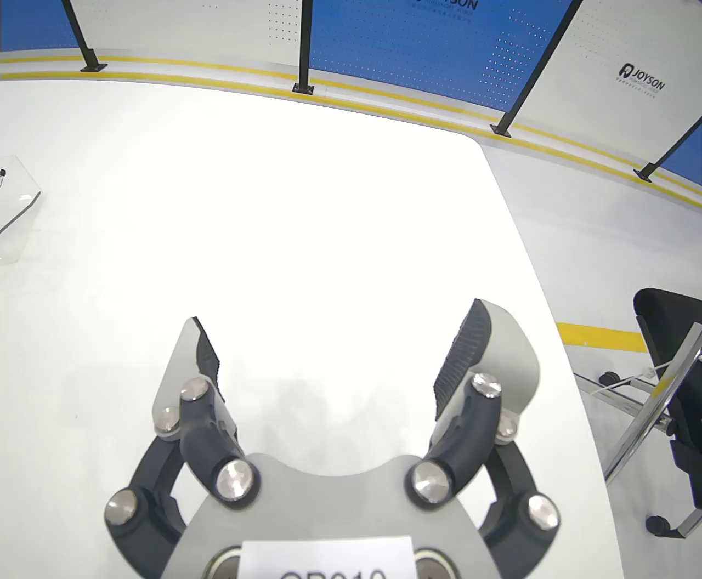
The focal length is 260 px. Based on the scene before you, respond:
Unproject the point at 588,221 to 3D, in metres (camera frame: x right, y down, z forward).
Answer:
(1.566, -0.422, 1.543)

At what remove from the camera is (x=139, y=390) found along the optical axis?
0.573ft

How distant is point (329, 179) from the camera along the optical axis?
322mm

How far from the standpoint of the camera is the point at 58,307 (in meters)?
0.195

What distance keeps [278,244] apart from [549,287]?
4.662ft

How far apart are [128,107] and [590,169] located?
2.892 metres

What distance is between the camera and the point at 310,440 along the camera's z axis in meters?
0.174

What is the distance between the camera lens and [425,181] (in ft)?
1.150

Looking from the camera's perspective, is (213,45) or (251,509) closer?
(251,509)

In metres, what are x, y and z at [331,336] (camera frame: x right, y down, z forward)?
(-0.009, 0.040, 0.215)

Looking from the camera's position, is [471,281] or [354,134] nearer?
[471,281]

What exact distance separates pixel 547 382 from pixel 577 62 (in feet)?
7.713

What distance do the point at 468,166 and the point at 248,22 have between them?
1.842 m

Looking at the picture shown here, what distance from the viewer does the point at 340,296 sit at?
0.773ft

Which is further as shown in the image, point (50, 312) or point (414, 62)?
point (414, 62)

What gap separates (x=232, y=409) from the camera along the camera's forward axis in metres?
0.177

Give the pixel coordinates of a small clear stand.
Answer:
[15, 210]

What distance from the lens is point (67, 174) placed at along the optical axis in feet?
0.888
